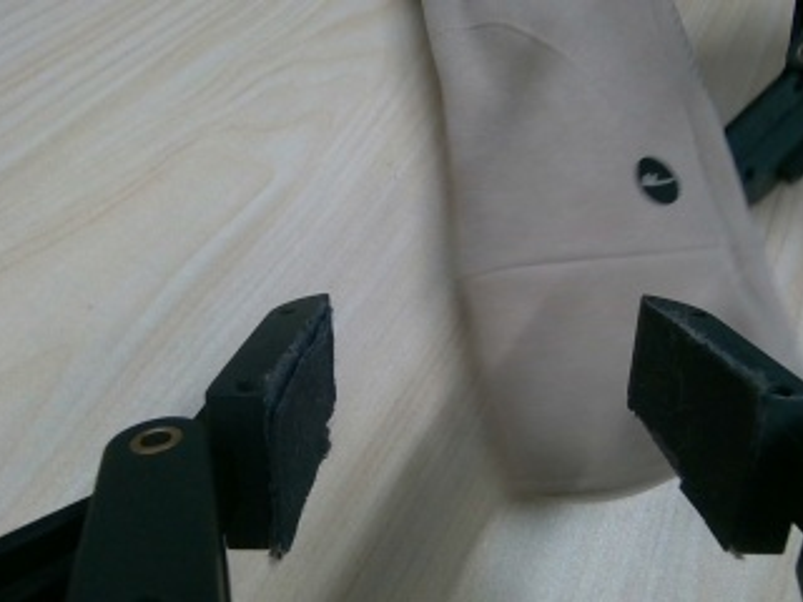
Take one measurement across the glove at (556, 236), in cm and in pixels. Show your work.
Physical size ~ 8.9 cm
Edges: (458, 270), (736, 175)
Apparent size = sqrt((736 - 458)**2 + (270 - 175)**2) = 294 px
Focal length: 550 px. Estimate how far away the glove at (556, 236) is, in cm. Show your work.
Distance from the camera = focal length * physical size / apparent size = 550 * 8.9 / 294 = 16.6 cm
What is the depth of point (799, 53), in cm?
16.1
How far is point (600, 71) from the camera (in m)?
0.175
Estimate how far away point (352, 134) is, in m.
0.181
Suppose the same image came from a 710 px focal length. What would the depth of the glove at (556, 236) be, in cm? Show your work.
Distance from the camera = focal length * physical size / apparent size = 710 * 8.9 / 294 = 21.5 cm
